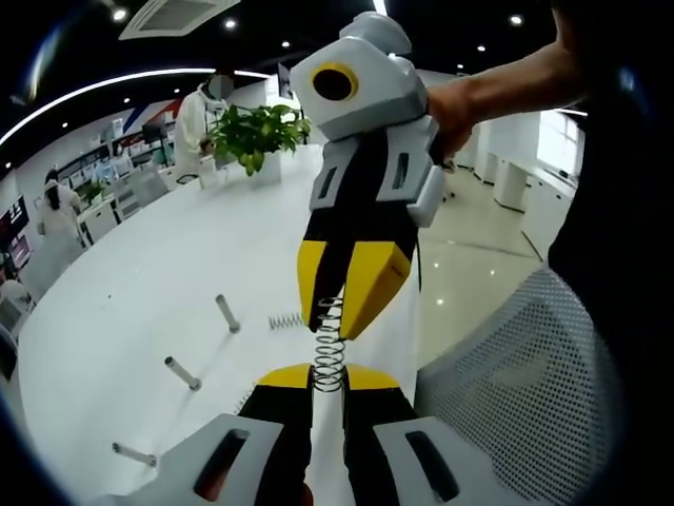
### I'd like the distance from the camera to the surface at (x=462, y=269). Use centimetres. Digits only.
158.8

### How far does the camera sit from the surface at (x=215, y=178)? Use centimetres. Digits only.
83.9

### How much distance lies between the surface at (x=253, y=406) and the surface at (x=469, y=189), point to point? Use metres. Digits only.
4.268

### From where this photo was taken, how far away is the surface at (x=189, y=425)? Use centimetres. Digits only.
15.2

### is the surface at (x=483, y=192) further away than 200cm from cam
yes

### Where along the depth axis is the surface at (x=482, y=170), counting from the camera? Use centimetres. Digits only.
341.4

